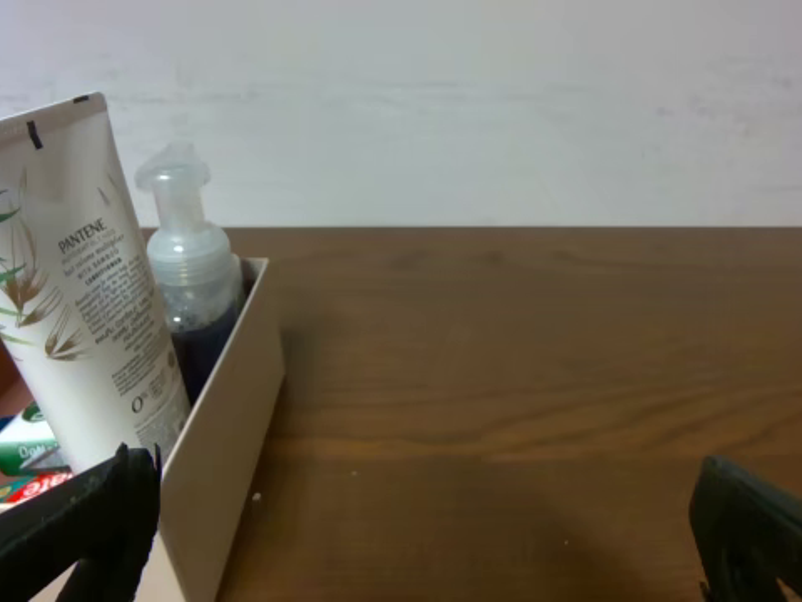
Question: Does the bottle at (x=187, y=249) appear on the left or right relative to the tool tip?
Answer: Left.

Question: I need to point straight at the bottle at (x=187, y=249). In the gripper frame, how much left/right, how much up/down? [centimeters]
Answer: 12.1 cm left; 2.1 cm down.

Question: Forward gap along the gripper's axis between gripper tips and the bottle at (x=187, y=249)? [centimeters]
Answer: About 18.9 cm.

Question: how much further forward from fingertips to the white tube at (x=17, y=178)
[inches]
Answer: About 3.5 in.

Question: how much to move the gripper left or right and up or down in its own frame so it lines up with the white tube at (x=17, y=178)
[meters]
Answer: 0.122 m left; 0.037 m up.

